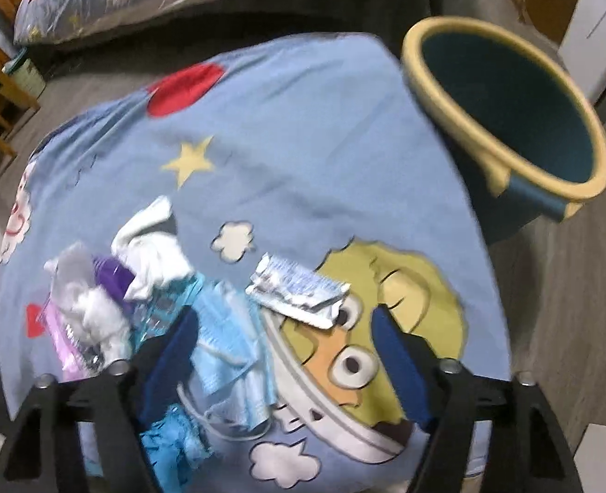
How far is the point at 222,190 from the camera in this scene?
213 mm

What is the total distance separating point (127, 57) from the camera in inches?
27.79

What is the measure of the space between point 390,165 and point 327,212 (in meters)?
0.062

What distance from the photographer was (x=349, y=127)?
0.215 meters

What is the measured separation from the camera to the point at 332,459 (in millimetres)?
140

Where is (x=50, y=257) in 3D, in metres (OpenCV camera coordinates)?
(-0.261, 0.014, 0.210)

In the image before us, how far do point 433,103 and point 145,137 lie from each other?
10.57 inches

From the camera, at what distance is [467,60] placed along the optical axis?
0.882 ft

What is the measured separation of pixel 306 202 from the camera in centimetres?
20.0

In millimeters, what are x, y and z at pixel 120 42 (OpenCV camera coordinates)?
(-736, -838, 763)

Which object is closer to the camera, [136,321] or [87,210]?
[136,321]

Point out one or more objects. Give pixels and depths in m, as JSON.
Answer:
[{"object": "blue mask", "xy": [229, 338], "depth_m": 0.148}]

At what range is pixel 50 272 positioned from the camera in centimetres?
18.9

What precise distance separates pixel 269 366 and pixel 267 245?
0.081 m

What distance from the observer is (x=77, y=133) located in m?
0.249

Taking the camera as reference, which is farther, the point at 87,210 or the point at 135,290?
the point at 87,210

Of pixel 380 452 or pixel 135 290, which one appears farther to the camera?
pixel 135 290

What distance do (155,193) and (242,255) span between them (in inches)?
4.04
